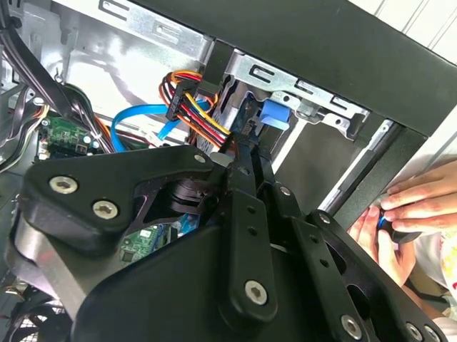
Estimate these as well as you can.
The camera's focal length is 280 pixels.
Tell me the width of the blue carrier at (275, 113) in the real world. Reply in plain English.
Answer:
1.7 cm
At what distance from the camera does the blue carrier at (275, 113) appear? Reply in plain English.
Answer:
The blue carrier at (275, 113) sits about 15.9 cm away.
